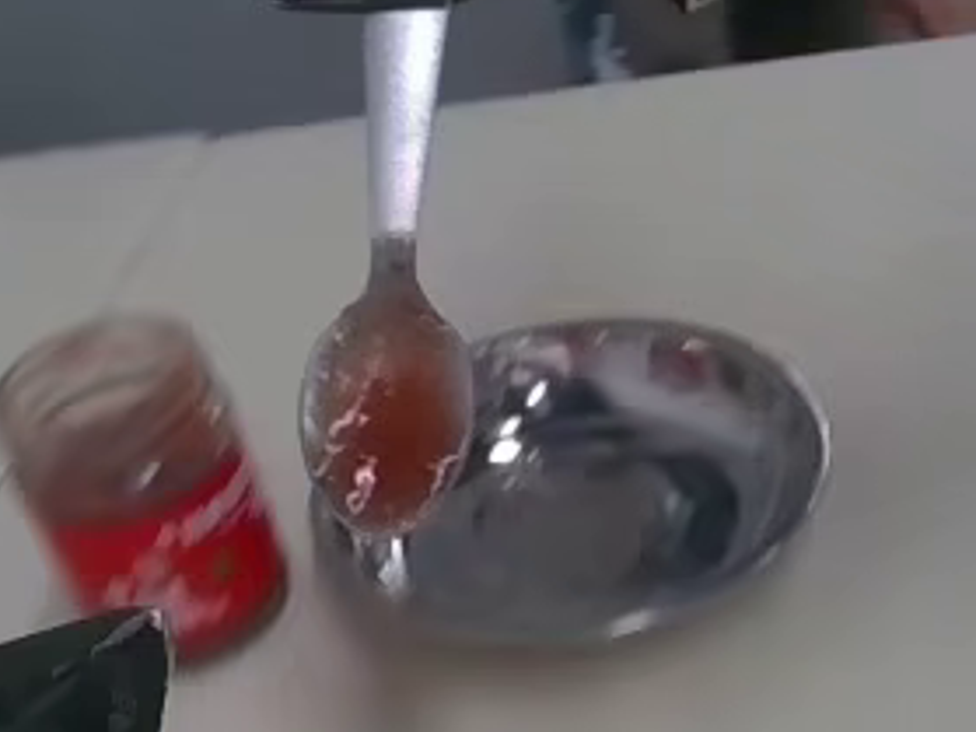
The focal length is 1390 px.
### In a list sorted by increasing x-coordinate, would an object exactly at the image centre come after or before the jar?
1. after
2. before
1.

### Which side of the jar would you tap to send it away from the middle of the picture, left or right?
1. right
2. left
1.

